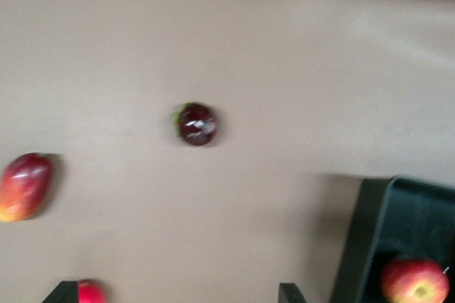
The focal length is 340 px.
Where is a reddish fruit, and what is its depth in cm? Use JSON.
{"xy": [26, 179], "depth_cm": 48.5}
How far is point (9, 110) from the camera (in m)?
0.536
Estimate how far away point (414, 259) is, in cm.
45.6
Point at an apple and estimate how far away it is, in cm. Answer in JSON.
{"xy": [416, 284], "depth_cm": 43.7}
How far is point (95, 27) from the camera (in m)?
0.514
